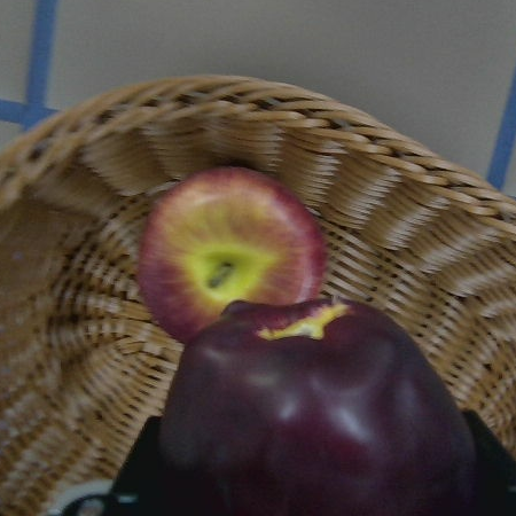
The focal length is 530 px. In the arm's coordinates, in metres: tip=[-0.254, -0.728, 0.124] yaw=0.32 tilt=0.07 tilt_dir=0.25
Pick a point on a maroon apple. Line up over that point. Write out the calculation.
Maroon apple: at (320, 424)
Where the gripper would land: (308, 432)
Gap right in the image ≈ 0.000 m
Gap up in the image ≈ 0.015 m
Image right, in the arm's axes = (cos(yaw), sin(yaw)) = (cos(0.32), sin(0.32)) = (0.949, 0.315)
Image up, in the arm's axes = (-sin(yaw), cos(yaw)) = (-0.315, 0.949)
Move = gap right × image right + gap up × image up = 0.000 × (0.949, 0.315) + 0.015 × (-0.315, 0.949) = (-0.005, 0.014) m
Goal = tip + move = (-0.254, -0.728) + (-0.005, 0.014) = (-0.259, -0.714) m
Length of the move = √((-0.005)² + 0.014²) = 0.015 m
Lined up before moving (within 0.02 m)? 0.015 < 0.02, so yes
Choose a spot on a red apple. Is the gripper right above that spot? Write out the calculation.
Red apple: at (229, 252)
Where the gripper would land: (308, 432)
Gap right in the image ≈ -0.022 m
Gap up in the image ≈ 0.049 m
Image right, in the arm's axes = (cos(yaw), sin(yaw)) = (cos(0.32), sin(0.32)) = (0.949, 0.315)
Image up, in the arm's axes = (-sin(yaw), cos(yaw)) = (-0.315, 0.949)
Move = gap right × image right + gap up × image up = -0.022 × (0.949, 0.315) + 0.049 × (-0.315, 0.949) = (-0.036, 0.040) m
Goal = tip + move = (-0.254, -0.728) + (-0.036, 0.040) = (-0.290, -0.688) m
Length of the move = √((-0.036)² + 0.040²) = 0.054 m
Lined up (within 0.02 m)? 0.054 ≥ 0.02, so no
